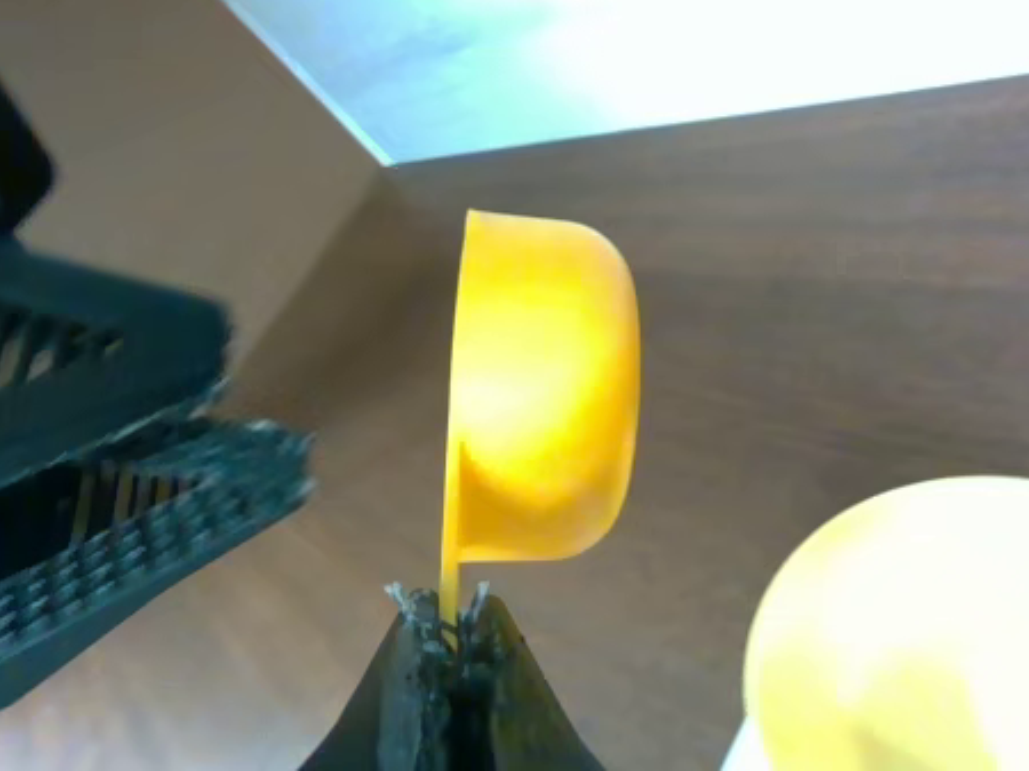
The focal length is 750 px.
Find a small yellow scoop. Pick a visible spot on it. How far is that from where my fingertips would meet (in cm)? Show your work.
Where the fingertips would meet: pixel (463, 630), depth ≈ 9.5 cm
Small yellow scoop: pixel (545, 348), depth ≈ 10.2 cm
Forward = object depth − fingertip depth = 10.2 − 9.5 = 0.7 cm
Right of the fingertips ≈ 1.1 cm
Down from the fingertips ≈ -3.6 cm
Distance = √(forward² + right² + down²) = √(0.7² + 1.1² + (-3.6)²) = 3.8 cm
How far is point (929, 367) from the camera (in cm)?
34.0
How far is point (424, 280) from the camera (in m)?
0.719
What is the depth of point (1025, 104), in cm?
39.3
